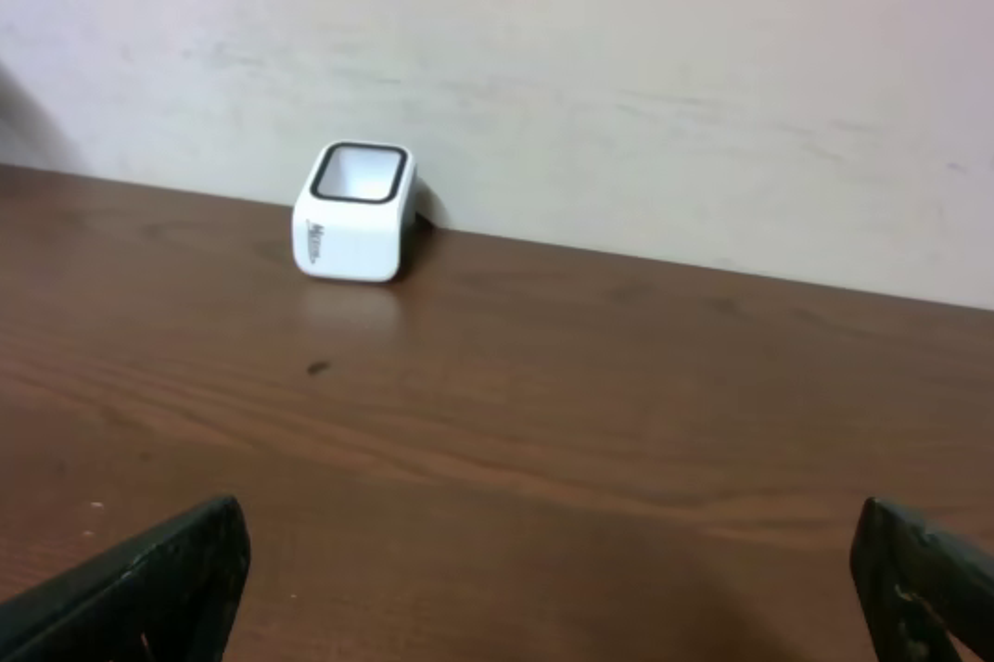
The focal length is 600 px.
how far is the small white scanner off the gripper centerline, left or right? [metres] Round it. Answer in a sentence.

My estimate is 0.16 m left.

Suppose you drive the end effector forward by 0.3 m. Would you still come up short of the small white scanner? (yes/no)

yes

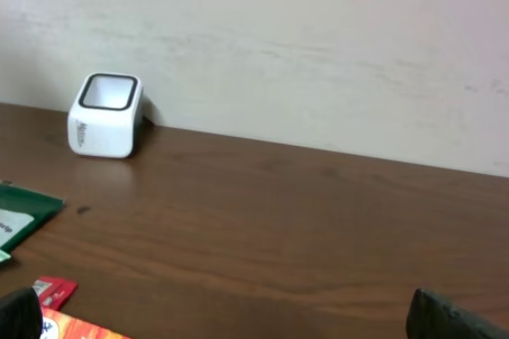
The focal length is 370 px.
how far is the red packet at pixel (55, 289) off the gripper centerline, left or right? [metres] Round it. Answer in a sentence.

My estimate is 0.14 m left.

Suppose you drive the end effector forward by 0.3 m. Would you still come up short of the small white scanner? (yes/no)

yes

